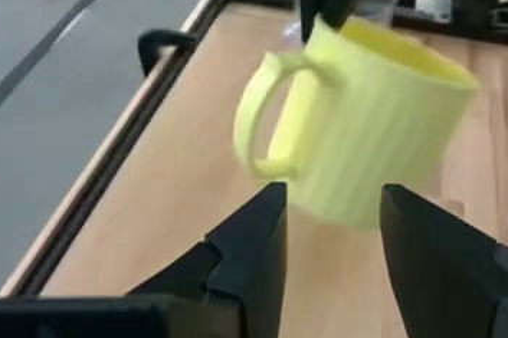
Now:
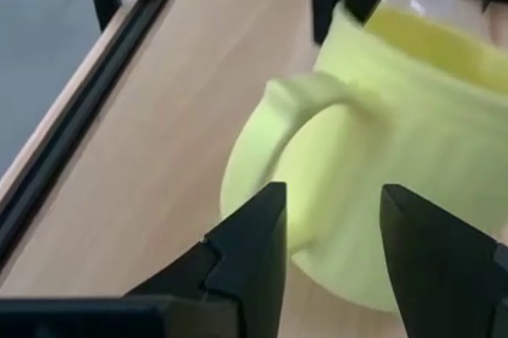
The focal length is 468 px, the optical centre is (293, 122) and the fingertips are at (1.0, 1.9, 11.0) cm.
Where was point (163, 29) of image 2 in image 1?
[186, 78]
